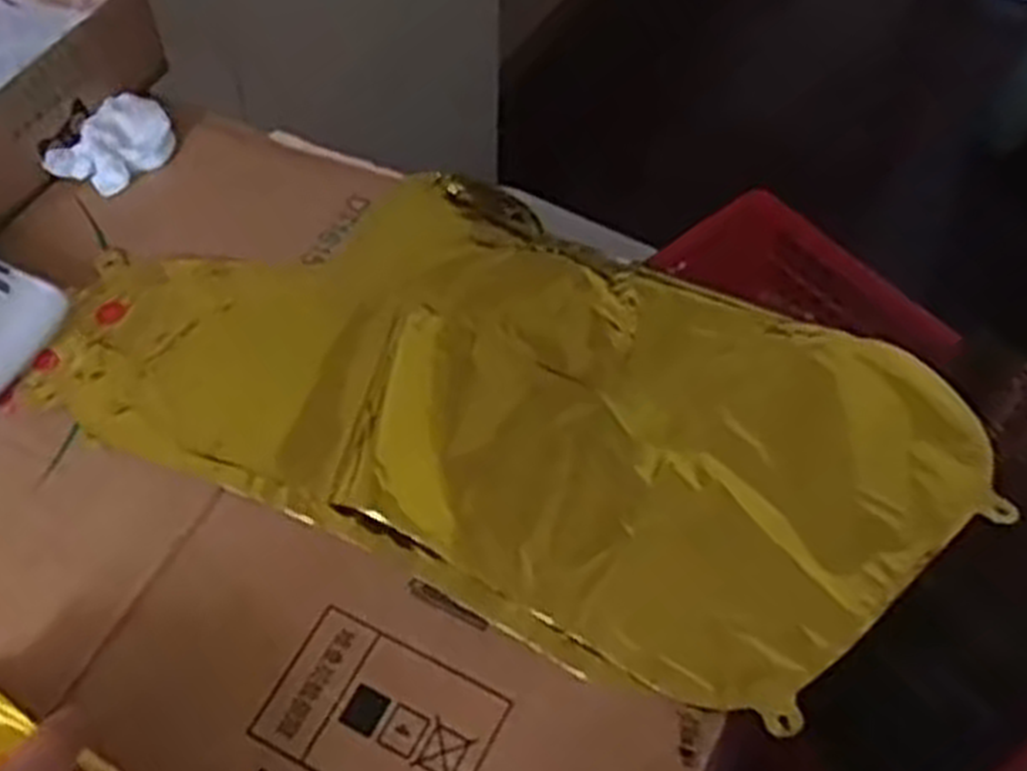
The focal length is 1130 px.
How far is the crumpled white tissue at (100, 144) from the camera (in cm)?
64.3
